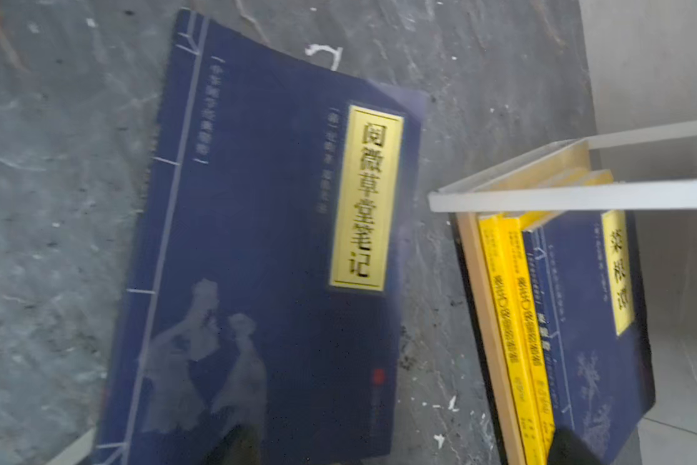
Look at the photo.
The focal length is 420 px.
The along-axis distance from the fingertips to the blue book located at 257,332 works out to 84 mm.
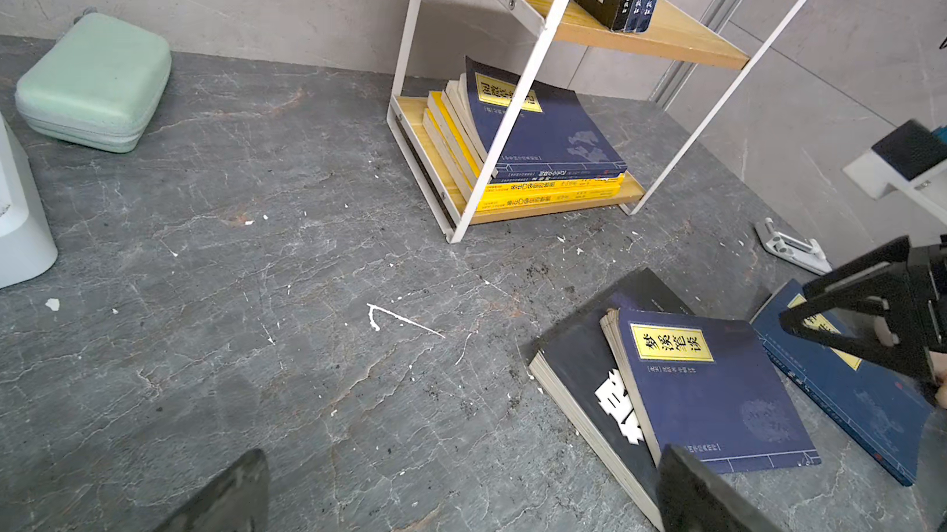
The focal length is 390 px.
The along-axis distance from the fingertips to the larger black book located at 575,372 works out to 187 mm.
